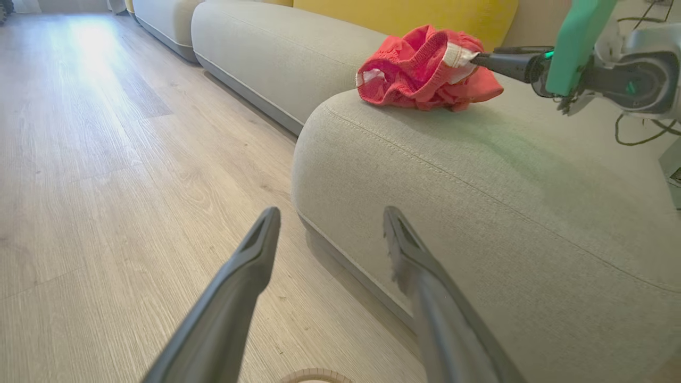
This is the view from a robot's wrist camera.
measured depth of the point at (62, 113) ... 35.4in
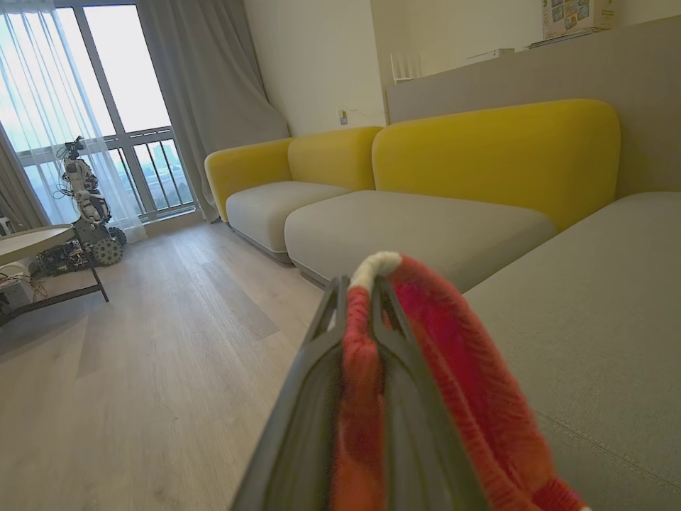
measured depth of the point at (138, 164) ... 133.2in
